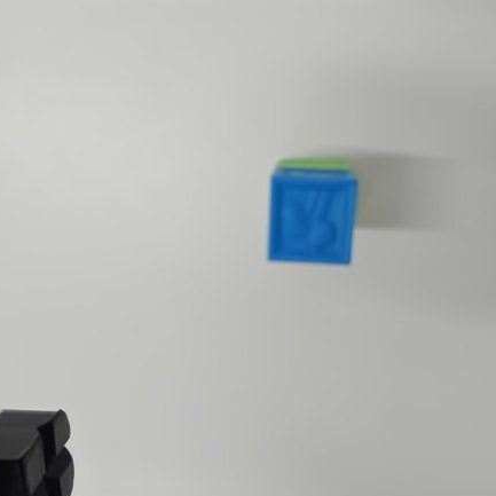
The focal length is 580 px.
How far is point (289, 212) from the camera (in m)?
0.36
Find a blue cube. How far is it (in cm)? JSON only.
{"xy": [312, 199], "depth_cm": 35.8}
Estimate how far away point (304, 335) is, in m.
0.49
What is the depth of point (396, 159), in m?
0.45
